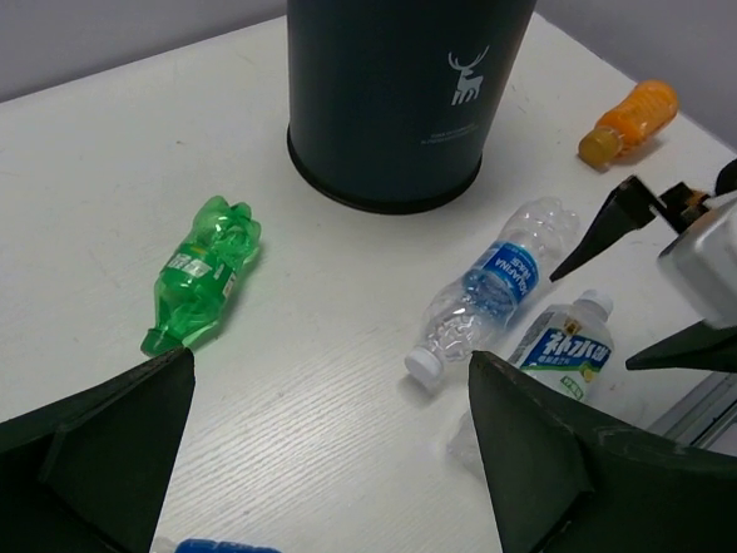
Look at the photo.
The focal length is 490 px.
For alignment with the white deer logo, would you move the gripper left or right? Answer: right
What's the along-axis gap between the gripper tips and the white deer logo? Answer: 0.324 meters
